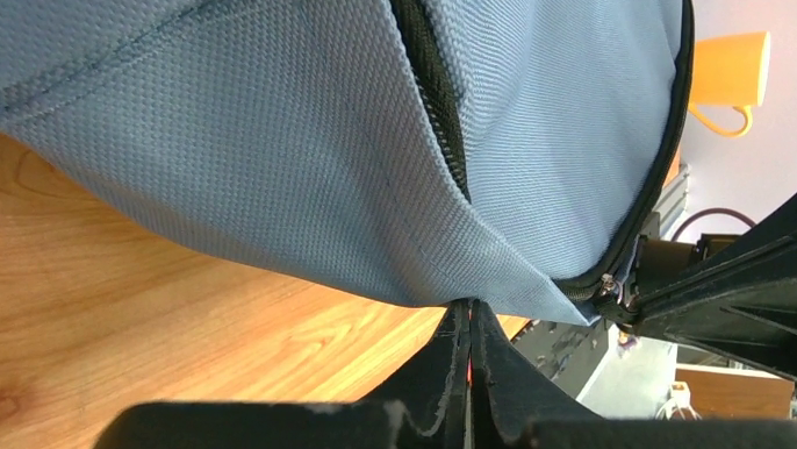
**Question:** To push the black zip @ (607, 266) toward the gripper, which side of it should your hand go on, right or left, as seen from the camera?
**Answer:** right

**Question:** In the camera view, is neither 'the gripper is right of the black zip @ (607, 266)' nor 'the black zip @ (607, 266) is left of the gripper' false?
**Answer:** no

